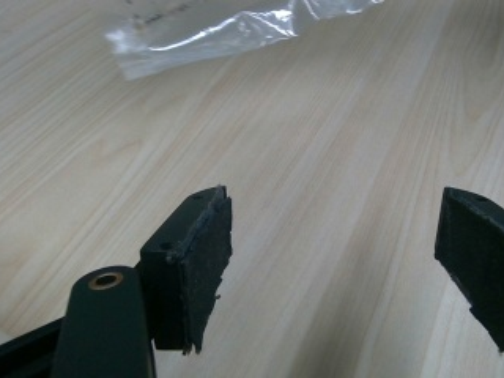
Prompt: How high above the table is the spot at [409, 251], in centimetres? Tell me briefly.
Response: Its height is 0.0 cm.

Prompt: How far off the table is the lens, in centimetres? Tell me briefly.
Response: The camera is at 15.3 cm.

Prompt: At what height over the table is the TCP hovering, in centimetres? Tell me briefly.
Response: The drop is 5.2 cm.

